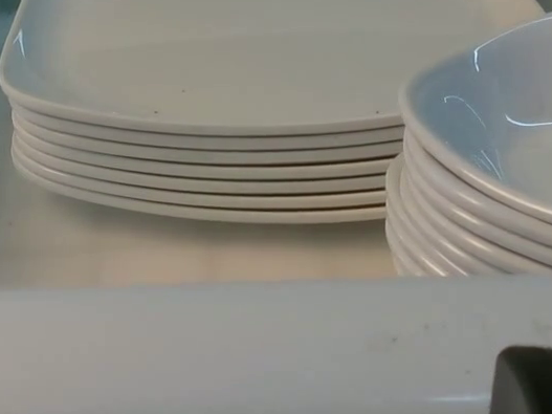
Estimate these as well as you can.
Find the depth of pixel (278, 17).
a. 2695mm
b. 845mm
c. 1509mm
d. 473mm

d.

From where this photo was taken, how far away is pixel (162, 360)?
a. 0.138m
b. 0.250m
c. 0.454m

a.

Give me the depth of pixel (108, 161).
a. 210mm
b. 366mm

b.

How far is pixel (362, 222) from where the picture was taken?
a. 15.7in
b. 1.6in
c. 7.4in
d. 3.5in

a.

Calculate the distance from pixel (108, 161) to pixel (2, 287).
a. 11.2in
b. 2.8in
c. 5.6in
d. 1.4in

b.

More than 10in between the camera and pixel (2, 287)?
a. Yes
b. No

a.

